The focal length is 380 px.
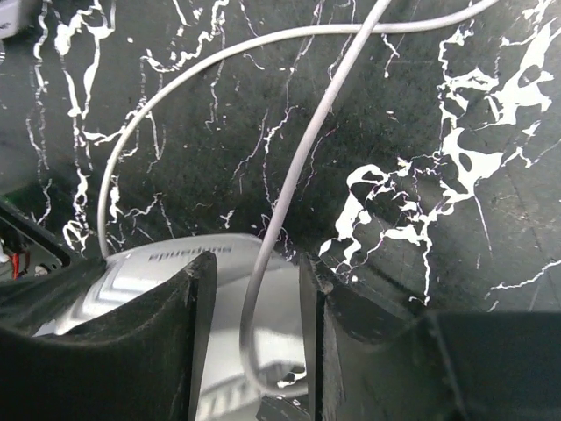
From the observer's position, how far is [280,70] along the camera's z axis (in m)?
0.199

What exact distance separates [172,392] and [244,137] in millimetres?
166

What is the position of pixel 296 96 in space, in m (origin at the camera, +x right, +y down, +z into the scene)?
(0.009, -0.060, 0.202)

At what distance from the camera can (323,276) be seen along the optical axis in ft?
0.368

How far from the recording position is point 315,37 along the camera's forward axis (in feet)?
0.609

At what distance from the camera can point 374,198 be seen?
20.9 centimetres

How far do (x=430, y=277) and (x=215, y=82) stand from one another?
0.166m

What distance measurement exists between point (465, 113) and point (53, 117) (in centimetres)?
28.1

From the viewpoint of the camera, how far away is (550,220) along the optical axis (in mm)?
178

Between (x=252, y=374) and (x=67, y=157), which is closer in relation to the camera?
(x=252, y=374)

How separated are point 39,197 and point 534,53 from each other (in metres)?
0.372

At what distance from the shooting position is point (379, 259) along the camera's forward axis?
22.4 cm

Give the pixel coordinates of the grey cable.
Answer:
(300,161)

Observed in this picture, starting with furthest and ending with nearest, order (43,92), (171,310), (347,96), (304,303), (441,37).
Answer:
(43,92) → (347,96) → (441,37) → (304,303) → (171,310)

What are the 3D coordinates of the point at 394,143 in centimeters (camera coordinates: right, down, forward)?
(5.7, -3.4, 19.2)

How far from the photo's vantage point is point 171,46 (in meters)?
0.219

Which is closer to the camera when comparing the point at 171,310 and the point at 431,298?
the point at 171,310

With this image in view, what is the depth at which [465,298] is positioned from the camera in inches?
8.37
